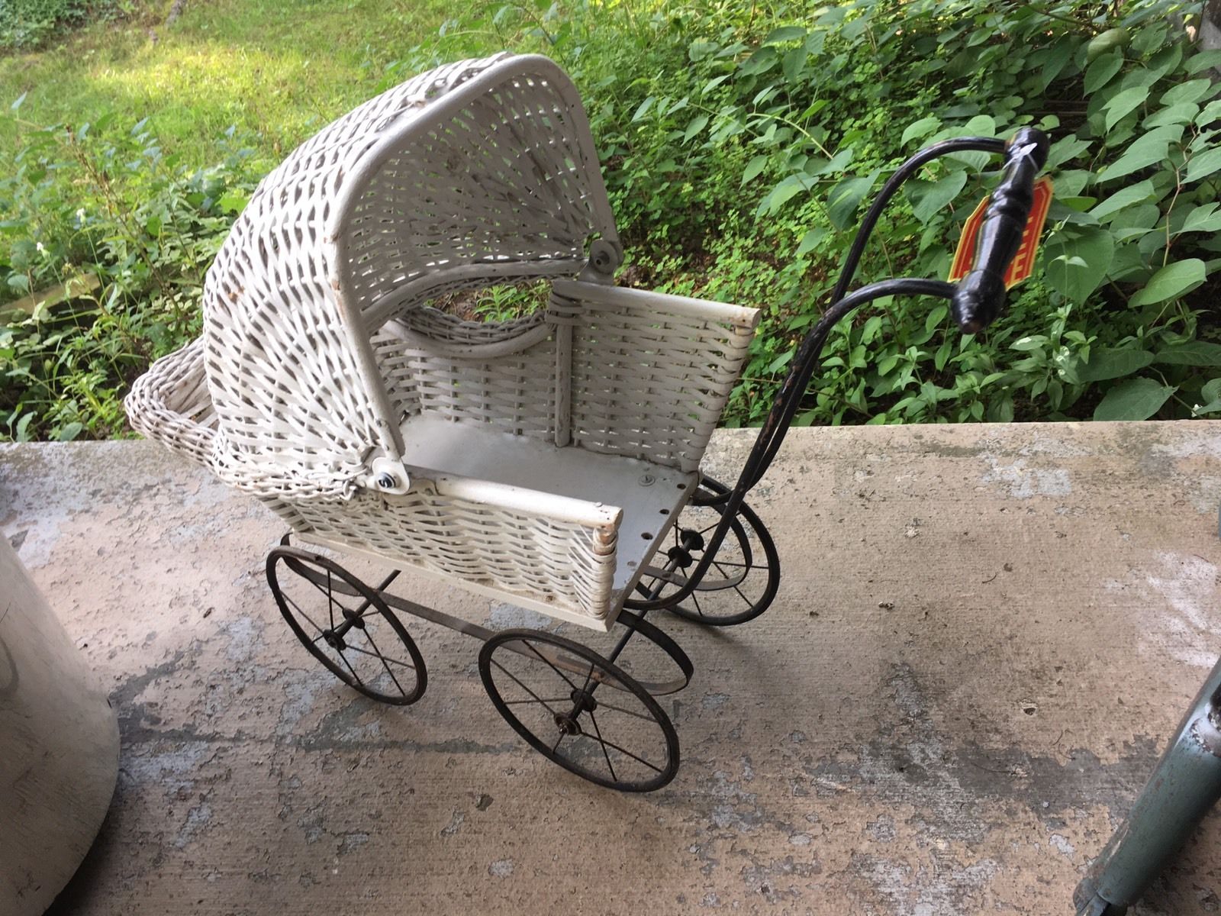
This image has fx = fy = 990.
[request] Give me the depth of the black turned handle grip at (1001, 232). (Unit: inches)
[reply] 30.4in
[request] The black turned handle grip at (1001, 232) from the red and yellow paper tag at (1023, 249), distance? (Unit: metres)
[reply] 0.064m
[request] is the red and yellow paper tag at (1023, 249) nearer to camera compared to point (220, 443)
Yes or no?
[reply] yes
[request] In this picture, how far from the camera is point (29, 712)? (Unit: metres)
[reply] 1.169m
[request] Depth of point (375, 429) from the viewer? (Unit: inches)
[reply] 39.0in
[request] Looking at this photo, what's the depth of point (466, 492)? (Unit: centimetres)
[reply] 101.4cm
